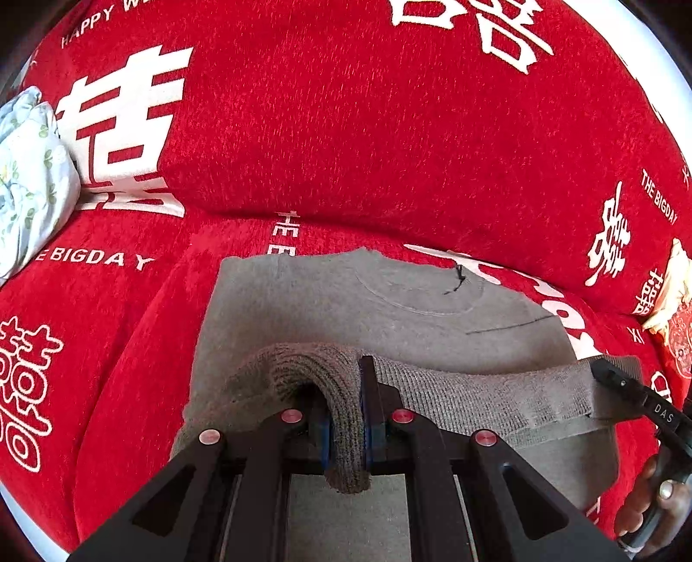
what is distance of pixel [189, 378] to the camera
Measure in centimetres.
17.8 cm
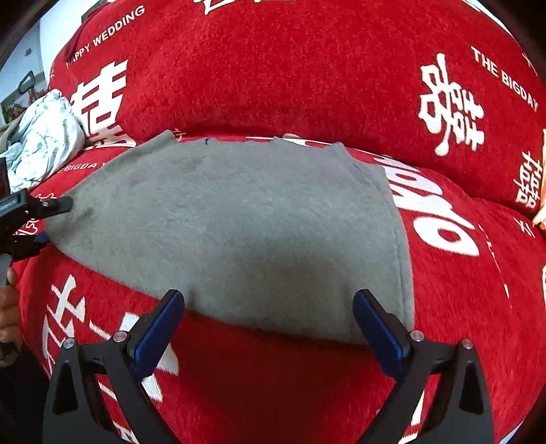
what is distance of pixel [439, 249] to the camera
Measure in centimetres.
16.8 cm
